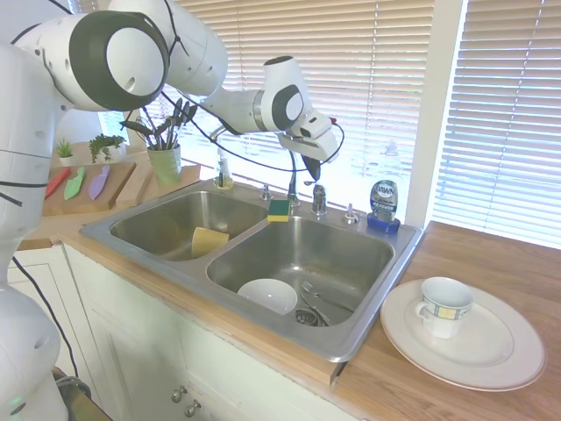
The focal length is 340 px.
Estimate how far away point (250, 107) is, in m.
0.719
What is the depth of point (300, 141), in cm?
87.3
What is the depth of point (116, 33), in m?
0.343
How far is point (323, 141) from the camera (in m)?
0.795
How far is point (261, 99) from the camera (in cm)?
70.5
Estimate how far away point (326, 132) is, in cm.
80.3
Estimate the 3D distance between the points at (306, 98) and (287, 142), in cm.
15.8
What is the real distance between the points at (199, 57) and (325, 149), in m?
0.389
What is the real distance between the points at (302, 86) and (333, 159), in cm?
18.3
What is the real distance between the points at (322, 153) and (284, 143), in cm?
15.4
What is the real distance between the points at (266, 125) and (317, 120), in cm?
14.4
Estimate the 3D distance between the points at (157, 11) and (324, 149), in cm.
46.3
